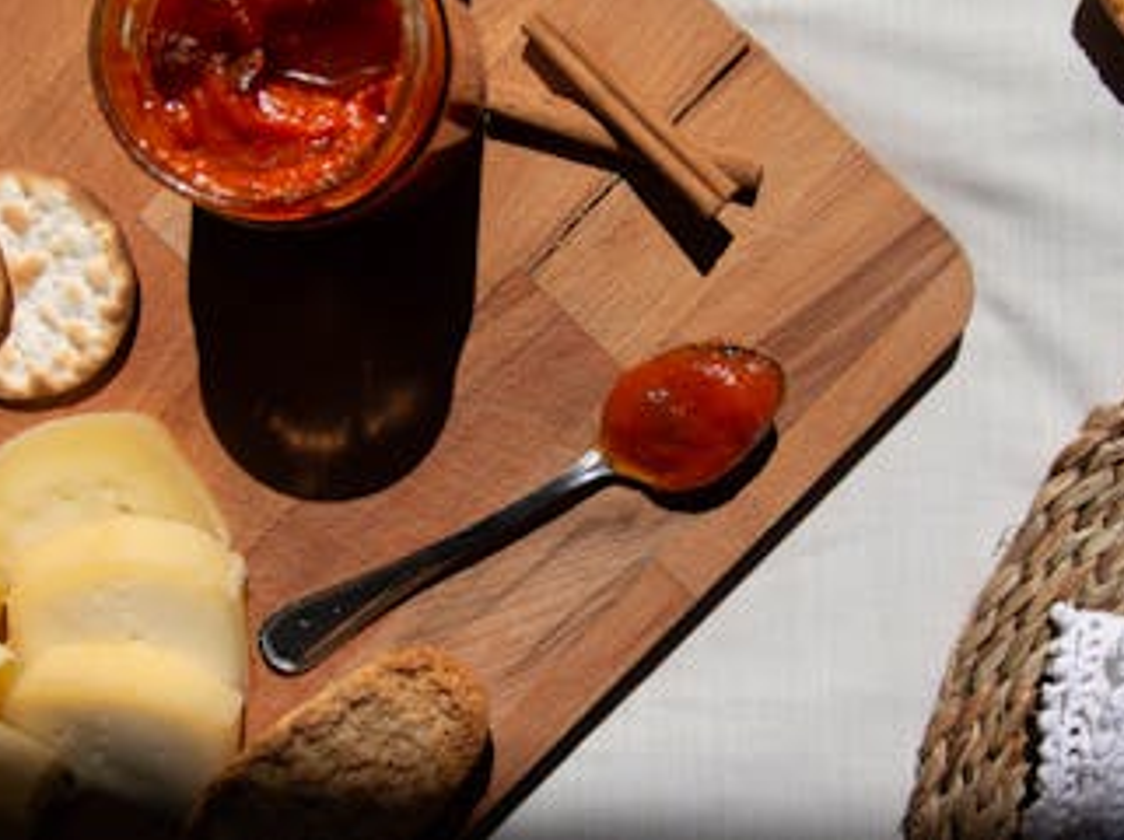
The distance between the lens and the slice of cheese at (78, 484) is 80 centimeters.
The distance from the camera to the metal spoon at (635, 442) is 80 centimeters.
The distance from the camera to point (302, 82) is 75 centimeters.
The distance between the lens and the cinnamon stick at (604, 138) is 80 centimeters.
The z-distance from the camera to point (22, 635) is 80 centimeters.
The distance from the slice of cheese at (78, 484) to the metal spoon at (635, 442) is 14 centimeters.
